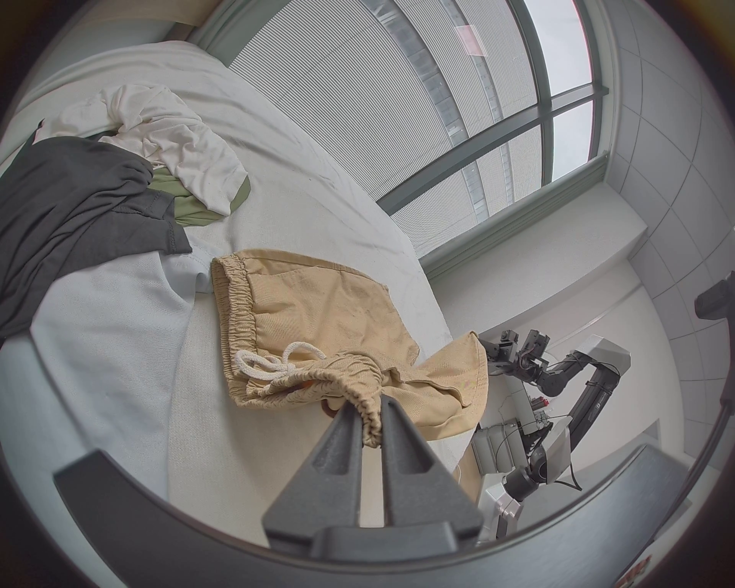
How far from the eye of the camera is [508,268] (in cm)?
174.4

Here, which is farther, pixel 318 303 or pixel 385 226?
pixel 385 226

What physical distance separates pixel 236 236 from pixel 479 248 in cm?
211.9

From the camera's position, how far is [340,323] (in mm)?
324

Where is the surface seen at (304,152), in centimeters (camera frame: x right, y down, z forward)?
(-23.6, -54.3, 63.8)

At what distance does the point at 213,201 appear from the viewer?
211mm

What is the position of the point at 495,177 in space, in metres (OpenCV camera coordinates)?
(1.048, -0.951, 1.291)

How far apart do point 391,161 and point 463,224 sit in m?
0.915

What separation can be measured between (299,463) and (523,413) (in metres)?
2.492

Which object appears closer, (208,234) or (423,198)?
(208,234)

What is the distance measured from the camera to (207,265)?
174 mm

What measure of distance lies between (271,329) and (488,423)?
285.3cm

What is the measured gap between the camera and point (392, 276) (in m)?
0.727

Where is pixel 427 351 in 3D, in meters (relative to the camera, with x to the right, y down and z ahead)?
(0.207, 0.196, 0.645)

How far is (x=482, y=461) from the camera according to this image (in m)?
1.529

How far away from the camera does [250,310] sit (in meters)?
0.188

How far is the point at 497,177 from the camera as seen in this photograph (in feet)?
4.234

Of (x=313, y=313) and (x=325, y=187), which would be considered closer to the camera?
(x=313, y=313)

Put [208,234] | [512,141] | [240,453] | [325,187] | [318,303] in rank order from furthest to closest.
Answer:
[512,141], [325,187], [318,303], [208,234], [240,453]

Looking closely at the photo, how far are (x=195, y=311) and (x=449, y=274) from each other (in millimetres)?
2252

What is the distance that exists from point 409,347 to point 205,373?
42.2 centimetres

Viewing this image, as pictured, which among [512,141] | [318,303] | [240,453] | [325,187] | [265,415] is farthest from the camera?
[512,141]

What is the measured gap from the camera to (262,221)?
0.298 m
